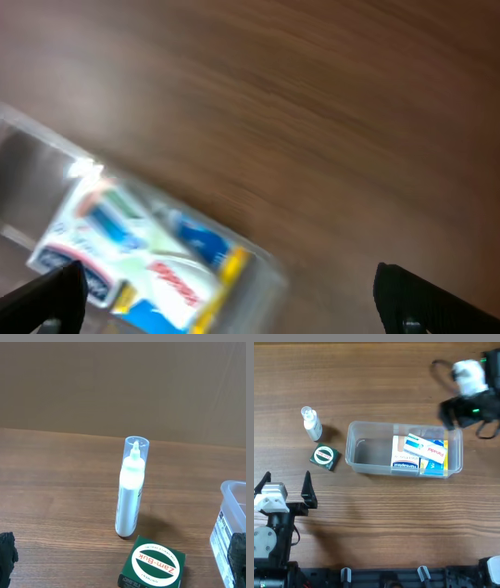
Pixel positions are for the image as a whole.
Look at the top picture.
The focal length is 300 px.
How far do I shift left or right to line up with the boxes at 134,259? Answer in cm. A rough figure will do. Left: 8 cm.
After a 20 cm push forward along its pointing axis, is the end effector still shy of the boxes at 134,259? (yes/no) No.
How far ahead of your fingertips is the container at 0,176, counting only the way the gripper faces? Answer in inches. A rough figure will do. 8 in.
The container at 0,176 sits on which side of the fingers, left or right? Left.
